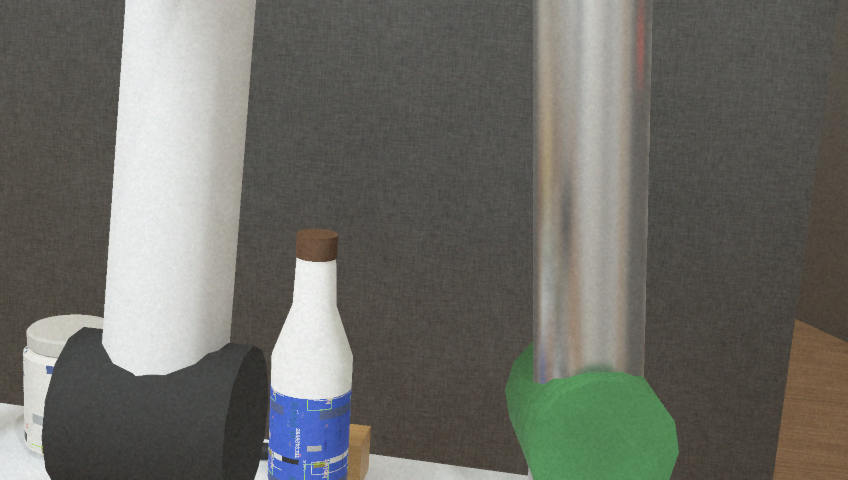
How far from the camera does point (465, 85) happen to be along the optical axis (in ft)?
4.58

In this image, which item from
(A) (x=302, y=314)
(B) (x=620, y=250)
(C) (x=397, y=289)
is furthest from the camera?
(C) (x=397, y=289)

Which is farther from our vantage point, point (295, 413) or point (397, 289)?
point (397, 289)

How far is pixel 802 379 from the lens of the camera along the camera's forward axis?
3.70 metres

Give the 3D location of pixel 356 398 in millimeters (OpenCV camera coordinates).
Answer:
(-78, 184, 1510)

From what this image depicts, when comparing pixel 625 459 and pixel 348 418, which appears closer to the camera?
pixel 625 459

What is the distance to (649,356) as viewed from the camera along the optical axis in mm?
1430

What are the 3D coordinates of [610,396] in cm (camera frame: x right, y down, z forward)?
(12.2, 10.2, 85.0)

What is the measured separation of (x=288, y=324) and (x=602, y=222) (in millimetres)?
252

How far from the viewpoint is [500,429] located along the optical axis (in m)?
1.48

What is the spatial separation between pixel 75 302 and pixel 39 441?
0.49 m

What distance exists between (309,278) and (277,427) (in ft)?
0.38

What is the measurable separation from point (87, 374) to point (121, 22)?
86.2 centimetres

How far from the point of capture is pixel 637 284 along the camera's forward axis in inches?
33.83

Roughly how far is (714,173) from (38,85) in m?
0.76

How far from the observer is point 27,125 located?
1.51 m

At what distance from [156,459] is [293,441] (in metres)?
0.30

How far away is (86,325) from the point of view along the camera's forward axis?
109.7cm

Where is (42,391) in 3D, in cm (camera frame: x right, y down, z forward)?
(-31.2, 12.4, 106.5)

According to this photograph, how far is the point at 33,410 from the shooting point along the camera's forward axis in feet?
3.53

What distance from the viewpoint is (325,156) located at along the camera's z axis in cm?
144.7

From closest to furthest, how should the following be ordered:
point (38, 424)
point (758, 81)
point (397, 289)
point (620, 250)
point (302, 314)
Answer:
1. point (620, 250)
2. point (302, 314)
3. point (38, 424)
4. point (758, 81)
5. point (397, 289)

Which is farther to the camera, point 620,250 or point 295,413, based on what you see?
point 295,413
